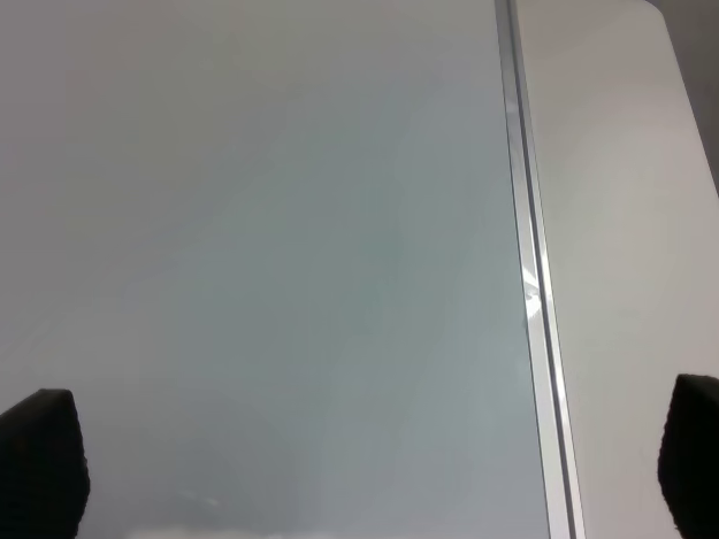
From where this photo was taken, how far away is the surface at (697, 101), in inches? 22
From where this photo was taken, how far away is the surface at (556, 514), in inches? 15
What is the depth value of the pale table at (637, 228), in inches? 19
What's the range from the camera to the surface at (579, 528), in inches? 15
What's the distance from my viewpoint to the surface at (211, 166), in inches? 19
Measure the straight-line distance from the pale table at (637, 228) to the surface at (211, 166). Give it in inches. 11
